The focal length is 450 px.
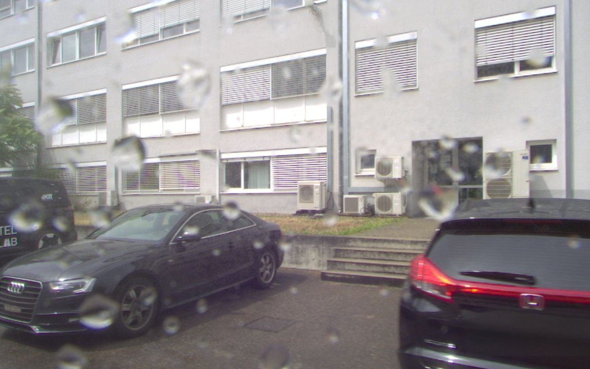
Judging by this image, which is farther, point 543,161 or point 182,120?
point 182,120

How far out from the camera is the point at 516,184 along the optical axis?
37.9 feet

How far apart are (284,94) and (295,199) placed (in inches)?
137

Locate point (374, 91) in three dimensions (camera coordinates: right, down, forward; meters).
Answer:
(2.42, -2.75, 14.07)

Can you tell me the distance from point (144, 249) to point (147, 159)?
13974 millimetres

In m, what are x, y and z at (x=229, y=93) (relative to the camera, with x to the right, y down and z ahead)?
(-2.42, -3.21, 16.56)

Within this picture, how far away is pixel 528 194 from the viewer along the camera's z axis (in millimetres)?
11743

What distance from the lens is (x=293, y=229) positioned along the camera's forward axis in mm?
9867

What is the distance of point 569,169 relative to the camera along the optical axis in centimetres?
1150

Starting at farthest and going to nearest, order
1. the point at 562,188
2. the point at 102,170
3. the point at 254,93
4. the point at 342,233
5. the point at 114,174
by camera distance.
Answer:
the point at 102,170 → the point at 114,174 → the point at 254,93 → the point at 562,188 → the point at 342,233

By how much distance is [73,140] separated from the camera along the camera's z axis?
2089cm

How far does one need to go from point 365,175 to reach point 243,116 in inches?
203

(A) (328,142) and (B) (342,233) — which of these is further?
(A) (328,142)

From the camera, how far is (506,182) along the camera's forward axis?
461 inches

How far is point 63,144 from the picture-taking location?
2120 cm

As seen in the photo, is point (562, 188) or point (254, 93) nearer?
point (562, 188)

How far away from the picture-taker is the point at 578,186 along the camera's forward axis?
37.6 feet

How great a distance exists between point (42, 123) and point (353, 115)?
16.1 meters

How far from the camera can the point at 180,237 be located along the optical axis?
217 inches

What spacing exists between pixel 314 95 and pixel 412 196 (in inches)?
178

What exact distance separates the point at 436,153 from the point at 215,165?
322 inches

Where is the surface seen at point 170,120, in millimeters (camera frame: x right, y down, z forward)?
(-5011, -2481, 18009)

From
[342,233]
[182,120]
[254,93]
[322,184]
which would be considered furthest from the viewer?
[182,120]
